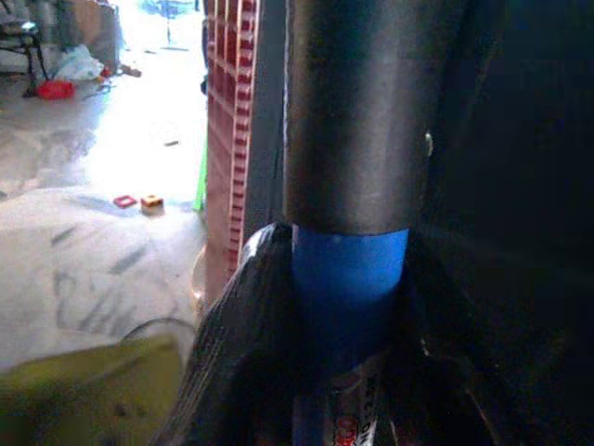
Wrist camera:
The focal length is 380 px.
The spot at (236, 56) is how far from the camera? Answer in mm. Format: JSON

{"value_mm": 425}

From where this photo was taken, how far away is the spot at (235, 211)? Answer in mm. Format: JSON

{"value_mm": 530}

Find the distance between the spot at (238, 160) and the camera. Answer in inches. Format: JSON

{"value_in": 19.2}

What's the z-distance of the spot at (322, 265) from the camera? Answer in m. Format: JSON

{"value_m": 0.063}

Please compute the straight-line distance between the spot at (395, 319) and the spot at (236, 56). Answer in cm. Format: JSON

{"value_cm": 41.8}

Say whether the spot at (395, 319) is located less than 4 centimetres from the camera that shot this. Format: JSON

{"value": false}

